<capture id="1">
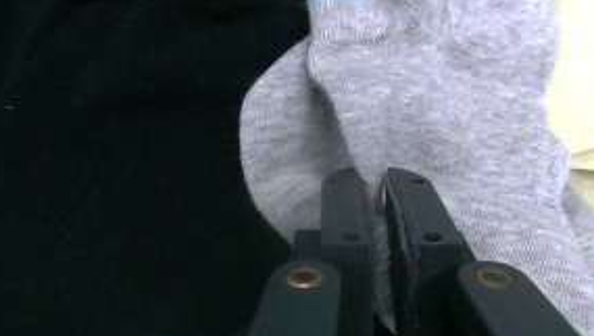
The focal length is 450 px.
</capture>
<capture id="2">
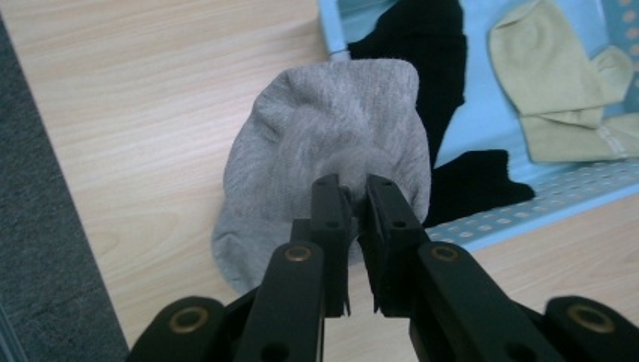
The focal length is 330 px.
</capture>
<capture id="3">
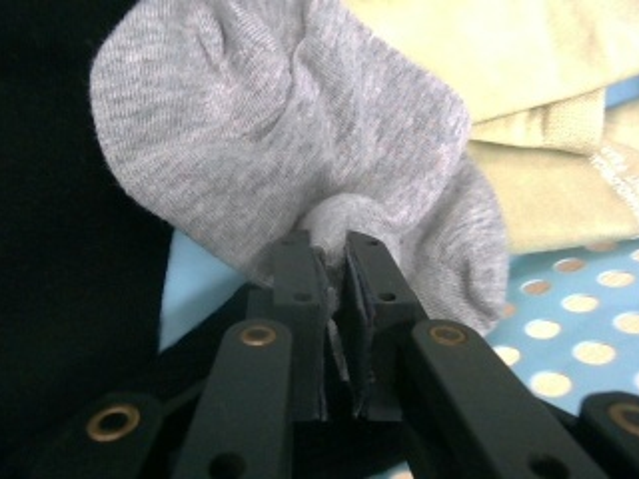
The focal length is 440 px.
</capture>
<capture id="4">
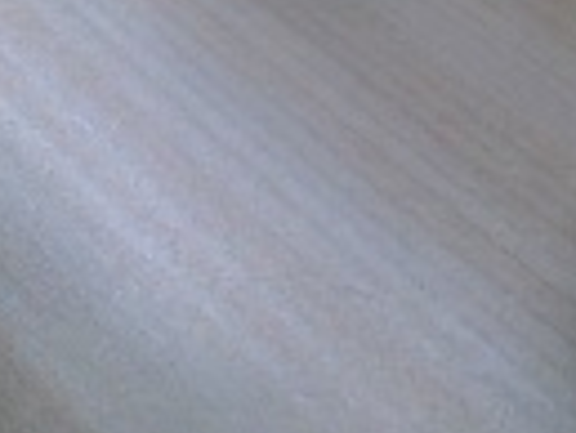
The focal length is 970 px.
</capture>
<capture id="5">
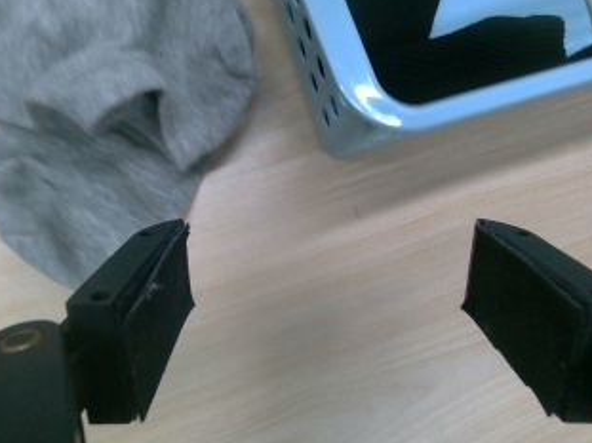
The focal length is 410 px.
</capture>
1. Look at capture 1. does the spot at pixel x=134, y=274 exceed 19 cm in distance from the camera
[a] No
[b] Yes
a
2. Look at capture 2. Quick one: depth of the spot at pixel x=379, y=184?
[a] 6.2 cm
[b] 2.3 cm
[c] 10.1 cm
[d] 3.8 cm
c
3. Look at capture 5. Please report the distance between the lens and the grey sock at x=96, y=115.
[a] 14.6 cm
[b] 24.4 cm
a
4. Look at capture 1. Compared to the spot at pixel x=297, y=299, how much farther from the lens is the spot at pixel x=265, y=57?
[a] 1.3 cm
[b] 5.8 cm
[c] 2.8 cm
b
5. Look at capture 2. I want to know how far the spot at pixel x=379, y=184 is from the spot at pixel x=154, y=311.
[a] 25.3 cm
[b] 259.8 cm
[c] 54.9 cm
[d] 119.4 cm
a
